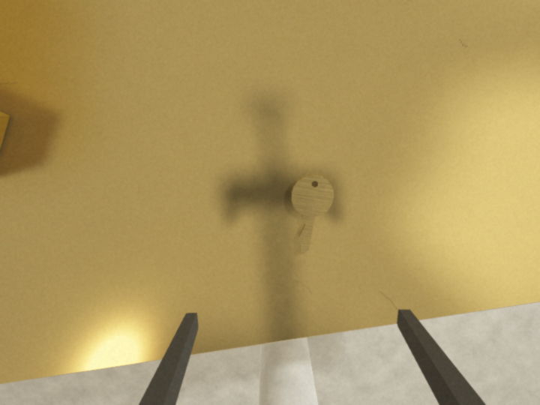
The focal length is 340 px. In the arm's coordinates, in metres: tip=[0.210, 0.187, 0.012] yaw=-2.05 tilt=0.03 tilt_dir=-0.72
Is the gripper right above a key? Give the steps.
Key: pixel (310, 204)
Going straight down, the gripper lands at: (288, 253)
Error right in the image ≈ 0.014 m
Error up in the image ≈ 0.033 m
Image right, in the arm's axes = (cos(yaw), sin(yaw)) = (cos(-2.05), sin(-2.05)) = (-0.461, -0.887)
Image up, in the arm's axes = (-sin(yaw), cos(yaw)) = (0.887, -0.461)
Move = error right × image right + error up × image up = 0.014 × (-0.461, -0.887) + 0.033 × (0.887, -0.461) = (0.023, -0.028) m
Target = tip + move = (0.210, 0.187) + (0.023, -0.028) = (0.233, 0.159) m
Distance to move = √(0.023² + (-0.028)²) = 0.036 m
Lined up (within 0.02 m)? 0.036 ≥ 0.02, so no
